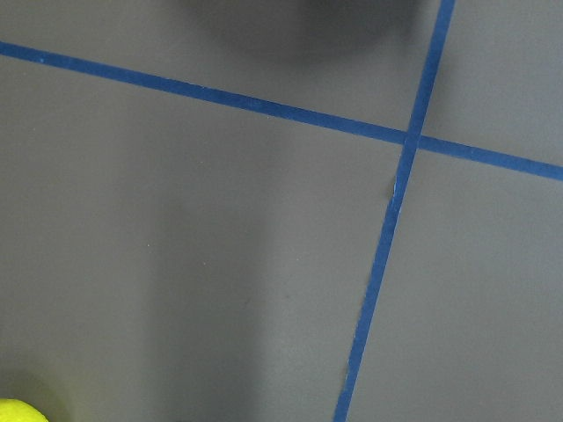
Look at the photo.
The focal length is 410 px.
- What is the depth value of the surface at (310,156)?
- 0.31 meters
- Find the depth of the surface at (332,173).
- 0.31 meters
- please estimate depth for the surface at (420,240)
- 0.31 meters
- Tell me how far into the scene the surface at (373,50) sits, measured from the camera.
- 0.30 meters
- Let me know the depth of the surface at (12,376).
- 0.34 meters
